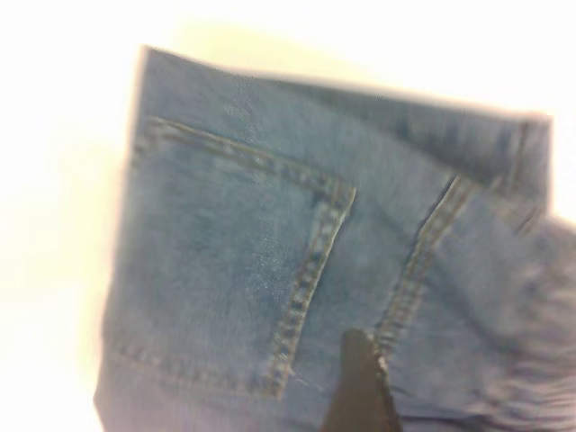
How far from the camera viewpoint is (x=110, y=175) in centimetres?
32.9

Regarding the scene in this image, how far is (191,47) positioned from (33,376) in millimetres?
222

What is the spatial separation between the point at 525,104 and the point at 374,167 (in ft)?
0.303

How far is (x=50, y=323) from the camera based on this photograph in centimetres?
33.8

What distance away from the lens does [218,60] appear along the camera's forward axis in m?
0.324

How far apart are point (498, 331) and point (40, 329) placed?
277 mm

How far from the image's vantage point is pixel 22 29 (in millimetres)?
319

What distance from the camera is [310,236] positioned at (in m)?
0.333

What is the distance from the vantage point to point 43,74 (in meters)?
0.323

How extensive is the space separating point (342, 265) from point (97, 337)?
156 mm

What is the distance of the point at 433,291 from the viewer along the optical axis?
0.334 meters

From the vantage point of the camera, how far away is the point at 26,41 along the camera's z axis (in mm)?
320

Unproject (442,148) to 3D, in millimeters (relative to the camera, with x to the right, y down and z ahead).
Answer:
(95, -43, 329)

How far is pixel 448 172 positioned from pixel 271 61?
0.124 m

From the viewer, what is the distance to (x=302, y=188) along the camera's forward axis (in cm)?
33.2

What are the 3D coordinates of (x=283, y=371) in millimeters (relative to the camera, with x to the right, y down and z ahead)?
(0, 92, 334)

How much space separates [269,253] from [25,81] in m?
0.175

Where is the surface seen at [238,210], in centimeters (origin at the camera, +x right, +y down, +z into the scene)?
(-2.7, -0.6, 33.2)
